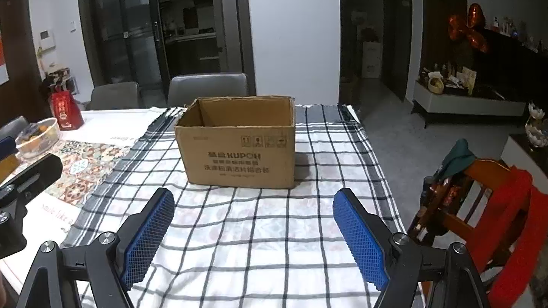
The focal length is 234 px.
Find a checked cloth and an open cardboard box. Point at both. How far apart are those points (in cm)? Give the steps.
Checked cloth: at (250, 242), depth ≈ 36.1 cm
Open cardboard box: at (237, 145), depth ≈ 43.0 cm
Difference in the image plane ≈ 16.3 cm
Depth difference = 43.0 - 36.1 = 6.9 cm
Straight-line distance = √(difference in the image plane² + depth difference²) = √(16.3² + 6.9²) = 17.7 cm
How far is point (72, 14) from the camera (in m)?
1.518
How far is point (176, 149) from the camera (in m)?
0.644
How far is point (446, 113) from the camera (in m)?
1.888
